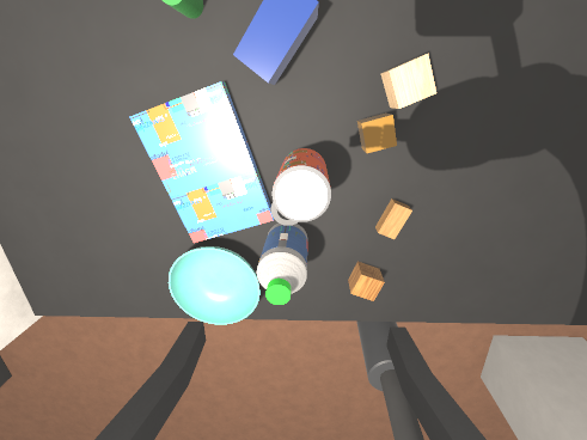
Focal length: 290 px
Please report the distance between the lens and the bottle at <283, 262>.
Estimated at 36.6 cm.

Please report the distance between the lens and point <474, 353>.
Estimated at 147.0 cm.

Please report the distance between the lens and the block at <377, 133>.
Estimated at 36.9 cm.

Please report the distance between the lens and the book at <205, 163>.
Estimated at 41.9 cm.

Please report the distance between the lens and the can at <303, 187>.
Estimated at 31.6 cm.

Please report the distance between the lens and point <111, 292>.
Estimated at 54.4 cm.

